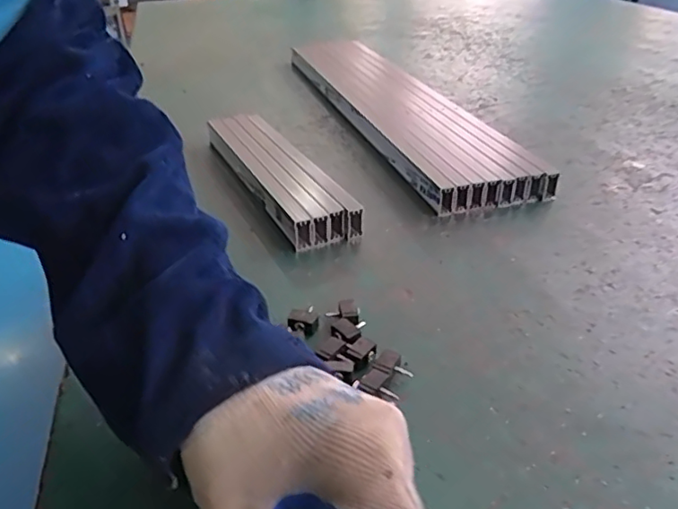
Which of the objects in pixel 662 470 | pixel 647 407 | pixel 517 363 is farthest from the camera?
pixel 517 363

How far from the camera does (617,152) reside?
64.6 cm

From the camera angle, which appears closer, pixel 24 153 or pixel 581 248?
pixel 24 153

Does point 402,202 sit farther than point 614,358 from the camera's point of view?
Yes

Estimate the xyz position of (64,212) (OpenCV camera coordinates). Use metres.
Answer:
(-0.122, -0.019, 0.251)

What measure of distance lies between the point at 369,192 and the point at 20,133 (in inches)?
14.11

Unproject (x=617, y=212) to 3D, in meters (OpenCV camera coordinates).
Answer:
(0.259, -0.039, 0.524)

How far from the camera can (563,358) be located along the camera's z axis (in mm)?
361

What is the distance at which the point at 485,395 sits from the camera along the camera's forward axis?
1.100 feet

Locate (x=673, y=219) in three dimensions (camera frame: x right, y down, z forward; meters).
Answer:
(0.304, -0.032, 0.513)

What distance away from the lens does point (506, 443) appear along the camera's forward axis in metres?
0.307

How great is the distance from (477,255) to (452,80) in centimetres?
51.8

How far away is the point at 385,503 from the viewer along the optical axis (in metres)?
0.175

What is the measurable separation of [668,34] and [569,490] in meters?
1.186

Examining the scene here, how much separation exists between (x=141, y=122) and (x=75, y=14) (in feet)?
0.217

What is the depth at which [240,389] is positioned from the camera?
20.1cm

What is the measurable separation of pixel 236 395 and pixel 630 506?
20.5 centimetres

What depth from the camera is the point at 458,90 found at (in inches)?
33.46

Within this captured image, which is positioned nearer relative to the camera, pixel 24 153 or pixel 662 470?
pixel 24 153

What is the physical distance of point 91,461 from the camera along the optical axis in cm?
30.2

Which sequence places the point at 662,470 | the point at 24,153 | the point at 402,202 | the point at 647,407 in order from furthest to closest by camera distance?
the point at 402,202 > the point at 647,407 > the point at 662,470 > the point at 24,153

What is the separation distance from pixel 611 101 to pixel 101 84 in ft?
2.476

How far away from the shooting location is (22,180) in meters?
0.258
